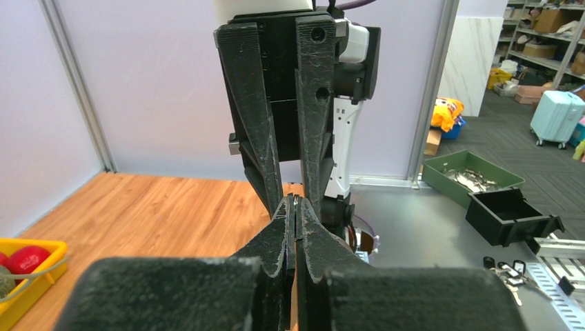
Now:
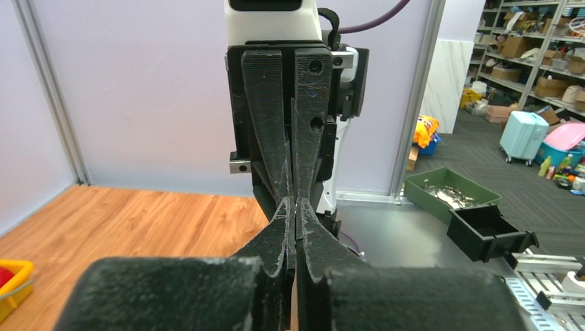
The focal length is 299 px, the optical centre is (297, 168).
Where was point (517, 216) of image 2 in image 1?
[546, 202]
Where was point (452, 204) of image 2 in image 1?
[473, 188]
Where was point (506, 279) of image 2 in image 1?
[527, 264]
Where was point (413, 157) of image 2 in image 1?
[435, 141]
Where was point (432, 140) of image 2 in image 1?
[456, 123]
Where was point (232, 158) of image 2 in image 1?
[231, 139]
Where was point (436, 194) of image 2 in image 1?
[456, 178]
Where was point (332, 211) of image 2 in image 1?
[344, 195]
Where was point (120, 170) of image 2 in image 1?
[143, 158]
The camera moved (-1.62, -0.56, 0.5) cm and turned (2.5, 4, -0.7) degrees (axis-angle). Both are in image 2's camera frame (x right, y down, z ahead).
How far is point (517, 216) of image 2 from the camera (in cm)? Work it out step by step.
Same point in image 1: (546, 202)
Lens distortion: small
With the camera's turn undone = (546, 202) rotated by (-2.5, -4, 0.7) degrees = (513, 216)
Disparity in x = 513 - 517 = -4 px, too small to triangulate
Estimated depth ~ 234.0 cm
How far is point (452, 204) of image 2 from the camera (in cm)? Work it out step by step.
Same point in image 1: (473, 188)
Lens distortion: small
With the camera's turn undone = (473, 188) rotated by (-2.5, -4, 0.7) degrees = (446, 202)
Disparity in x = 446 - 452 = -6 px, too small to triangulate
Estimated depth ~ 90.8 cm
